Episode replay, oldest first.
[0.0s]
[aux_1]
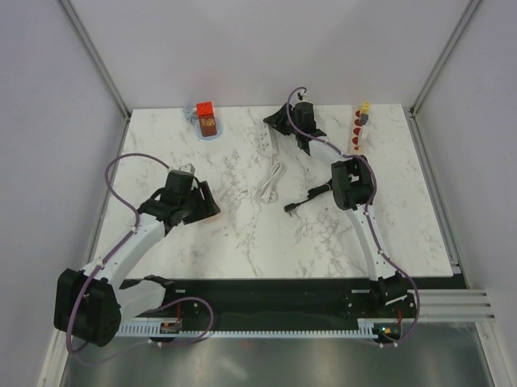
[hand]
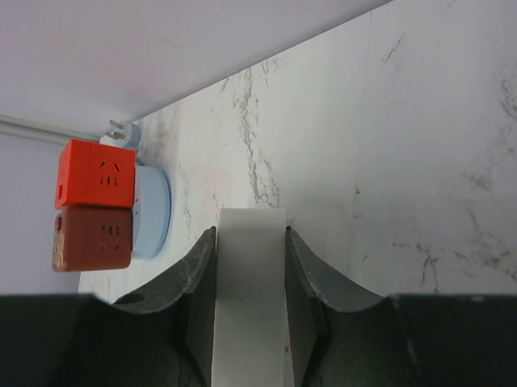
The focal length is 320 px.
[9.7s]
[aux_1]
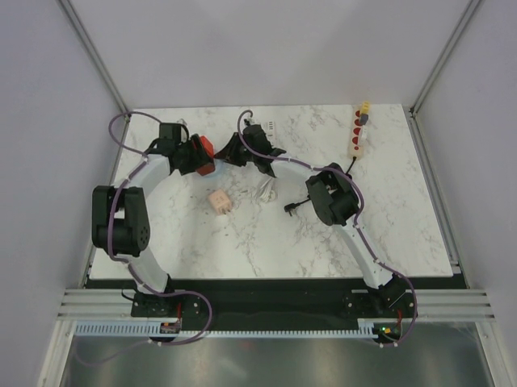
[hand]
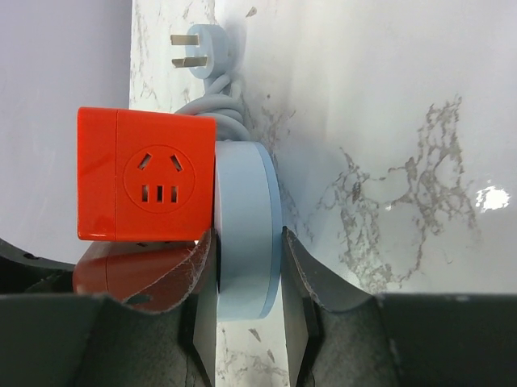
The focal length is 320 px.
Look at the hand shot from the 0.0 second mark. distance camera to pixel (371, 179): 14.7 cm
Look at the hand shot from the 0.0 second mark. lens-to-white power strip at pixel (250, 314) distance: 13.2 cm
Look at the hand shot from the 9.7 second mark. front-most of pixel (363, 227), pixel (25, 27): pixel (363, 227)
